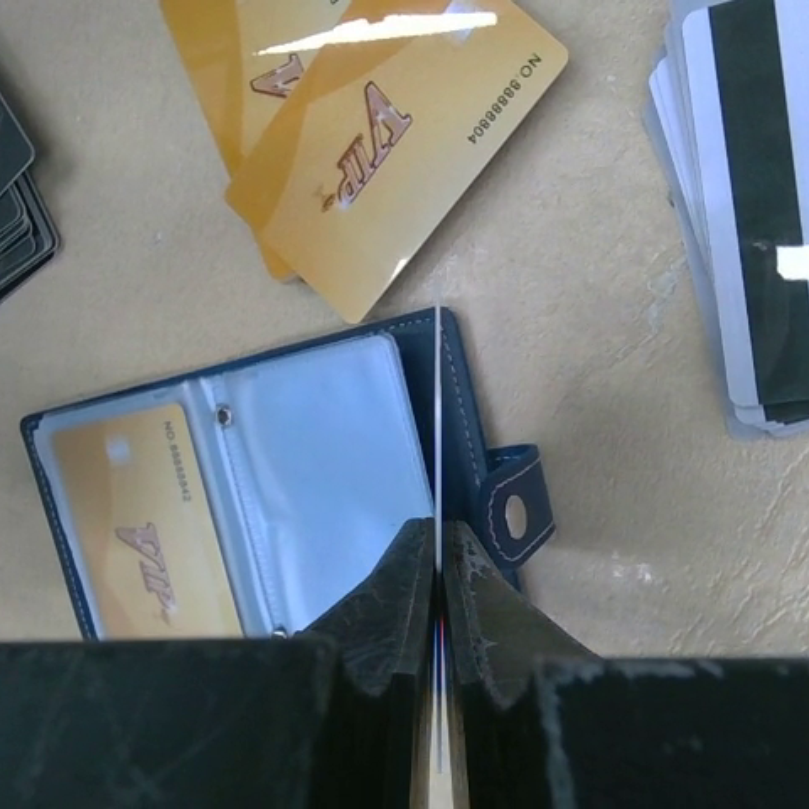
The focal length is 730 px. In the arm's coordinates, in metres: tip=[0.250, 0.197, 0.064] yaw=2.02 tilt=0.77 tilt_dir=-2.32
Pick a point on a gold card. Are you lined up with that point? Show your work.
Gold card: pixel (428, 76)
Going straight down, the gripper lands at: (487, 508)
Gap right in the picture ≈ -0.017 m
Gap up in the picture ≈ 0.105 m
Picture right, in the arm's axes = (cos(yaw), sin(yaw)) = (cos(2.02), sin(2.02)) = (-0.434, 0.901)
Picture up, in the arm's axes = (-sin(yaw), cos(yaw)) = (-0.901, -0.434)
Move = gap right × picture right + gap up × picture up = -0.017 × (-0.434, 0.901) + 0.105 × (-0.901, -0.434) = (-0.087, -0.061) m
Goal = tip + move = (0.250, 0.197) + (-0.087, -0.061) = (0.163, 0.136) m
Length of the move = √((-0.087)² + (-0.061)²) = 0.106 m
Lined up (within 0.02 m)? 0.106 ≥ 0.02, so no
